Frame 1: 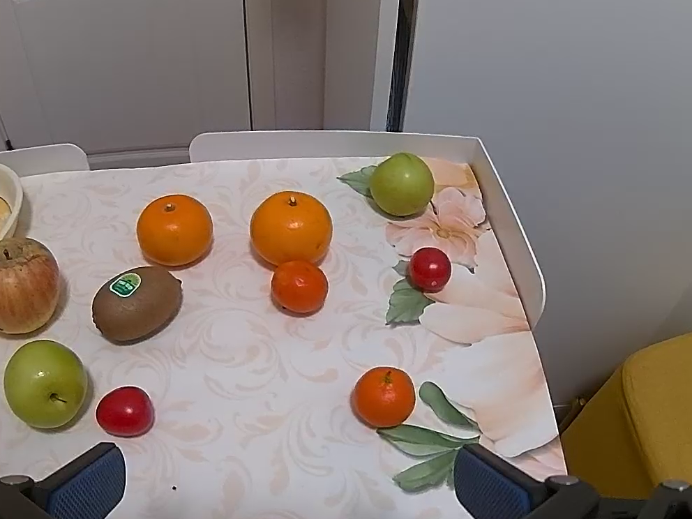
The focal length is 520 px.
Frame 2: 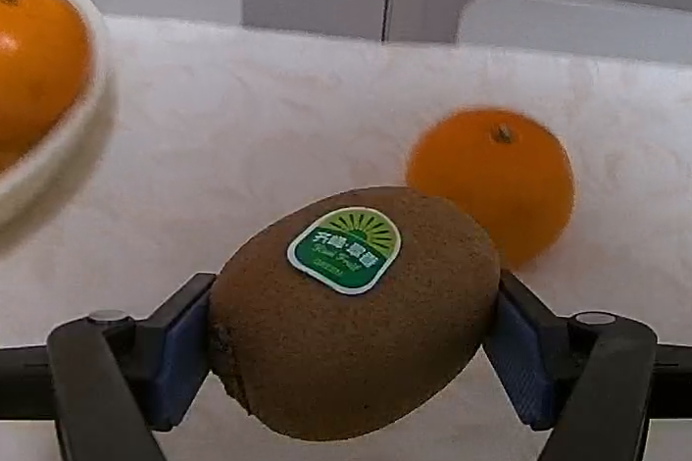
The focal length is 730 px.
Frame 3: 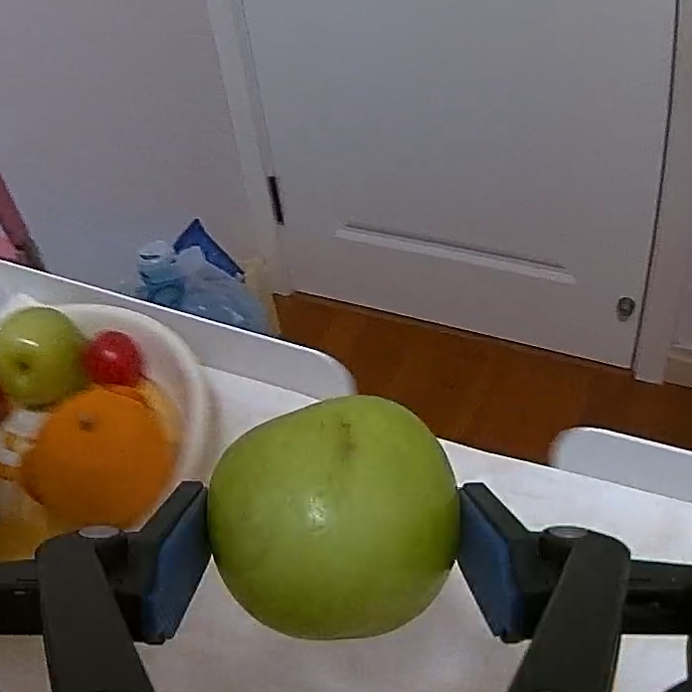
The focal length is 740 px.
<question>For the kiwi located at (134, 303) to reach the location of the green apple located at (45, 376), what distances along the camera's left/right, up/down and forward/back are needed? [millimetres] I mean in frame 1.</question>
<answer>left: 43, then down: 45, then back: 46</answer>
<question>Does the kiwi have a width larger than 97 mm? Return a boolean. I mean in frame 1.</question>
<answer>false</answer>
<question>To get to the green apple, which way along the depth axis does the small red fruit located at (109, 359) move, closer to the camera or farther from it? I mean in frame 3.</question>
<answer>closer</answer>
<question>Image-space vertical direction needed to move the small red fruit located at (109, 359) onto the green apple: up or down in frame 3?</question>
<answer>down</answer>
